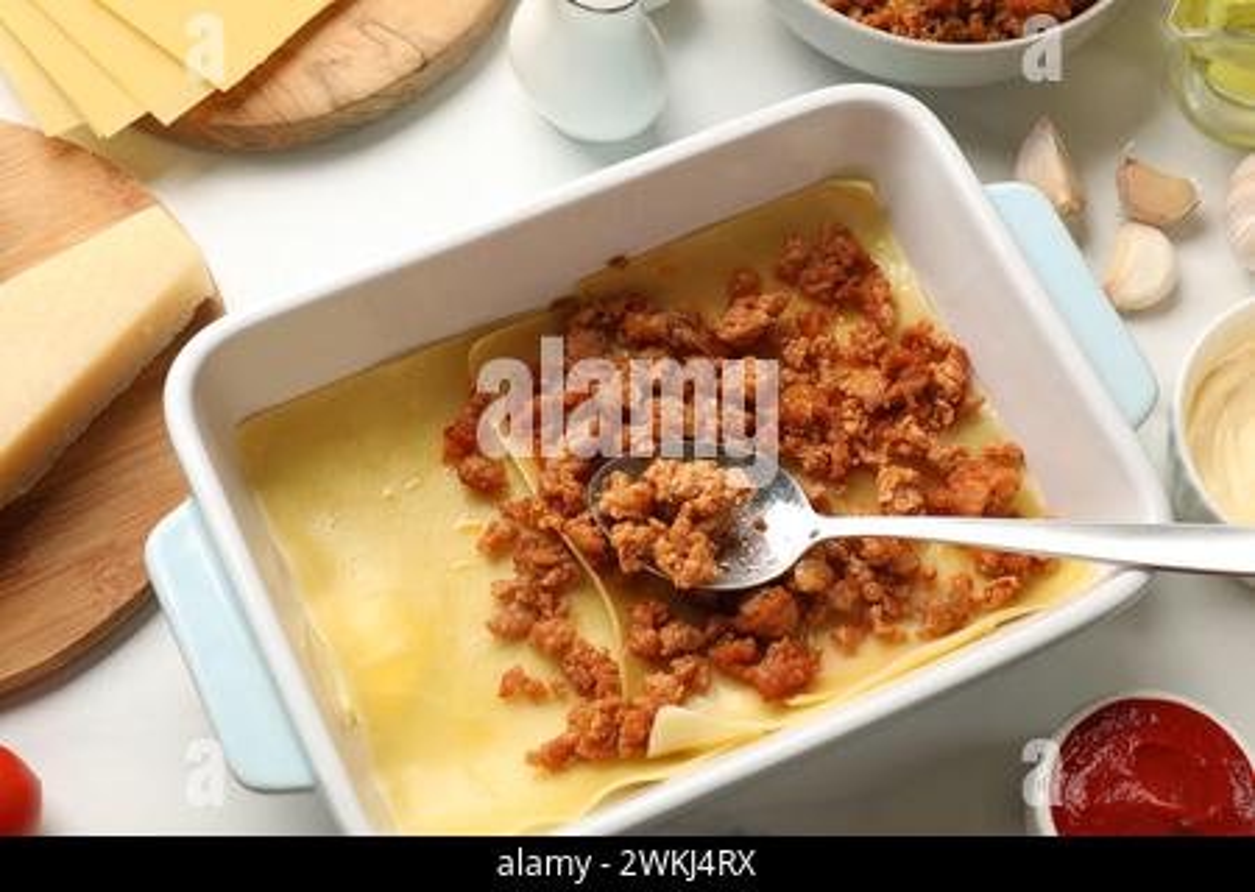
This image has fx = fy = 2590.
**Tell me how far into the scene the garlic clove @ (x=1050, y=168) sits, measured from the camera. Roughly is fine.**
around 84 cm

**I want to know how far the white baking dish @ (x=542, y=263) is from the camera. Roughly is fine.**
around 78 cm

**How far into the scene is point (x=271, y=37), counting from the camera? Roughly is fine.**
around 86 cm

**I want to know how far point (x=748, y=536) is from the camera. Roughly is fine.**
around 76 cm

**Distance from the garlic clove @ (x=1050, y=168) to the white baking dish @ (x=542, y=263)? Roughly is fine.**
around 18 cm

